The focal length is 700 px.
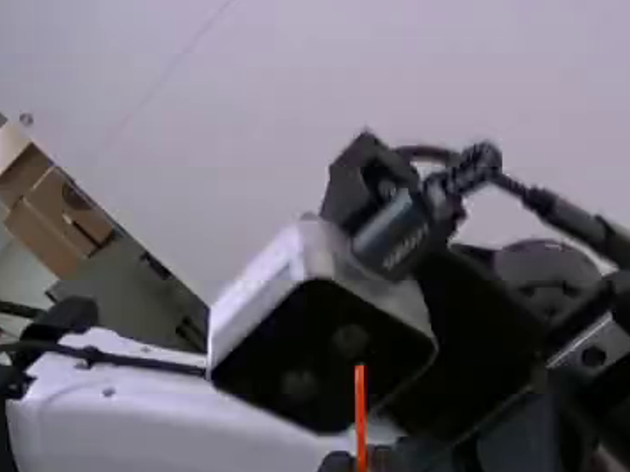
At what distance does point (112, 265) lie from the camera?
6.055ft

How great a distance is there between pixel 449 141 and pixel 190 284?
35.2 cm

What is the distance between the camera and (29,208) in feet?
9.417

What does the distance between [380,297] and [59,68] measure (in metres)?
0.750

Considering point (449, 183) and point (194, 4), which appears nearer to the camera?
point (449, 183)

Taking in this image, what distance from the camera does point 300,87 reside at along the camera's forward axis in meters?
0.773

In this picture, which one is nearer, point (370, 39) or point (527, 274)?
point (527, 274)

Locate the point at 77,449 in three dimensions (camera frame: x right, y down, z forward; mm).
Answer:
(-103, 93, 311)

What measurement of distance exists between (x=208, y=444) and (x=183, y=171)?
554mm

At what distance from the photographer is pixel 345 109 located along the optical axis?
0.771 metres

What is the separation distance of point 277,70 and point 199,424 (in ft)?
1.777

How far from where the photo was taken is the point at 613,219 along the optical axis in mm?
754

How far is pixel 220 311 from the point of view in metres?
0.168

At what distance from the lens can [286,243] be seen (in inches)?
6.28

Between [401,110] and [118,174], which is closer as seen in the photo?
[401,110]

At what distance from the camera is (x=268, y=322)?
0.152 metres

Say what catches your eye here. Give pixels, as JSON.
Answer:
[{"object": "thin red strand", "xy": [359, 419]}]

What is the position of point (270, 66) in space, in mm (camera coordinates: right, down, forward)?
(-48, -187, 771)
